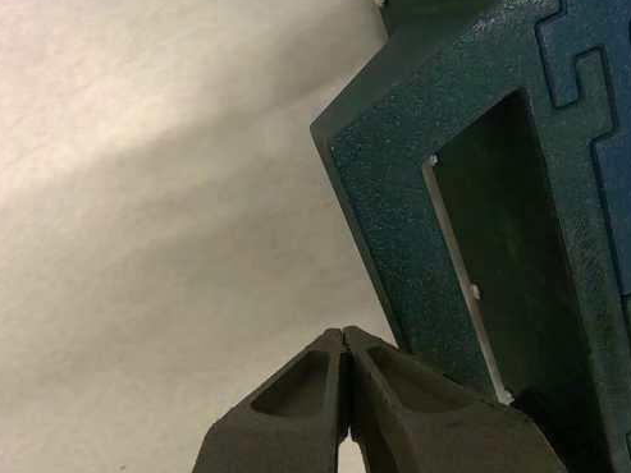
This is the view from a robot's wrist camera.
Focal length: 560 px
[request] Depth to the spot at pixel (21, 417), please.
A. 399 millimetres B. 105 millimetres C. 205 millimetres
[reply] C. 205 millimetres
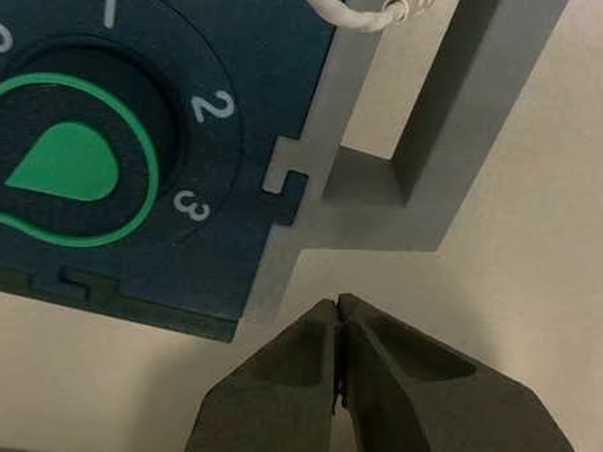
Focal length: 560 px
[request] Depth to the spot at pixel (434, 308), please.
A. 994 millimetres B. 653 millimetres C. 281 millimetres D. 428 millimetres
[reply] C. 281 millimetres
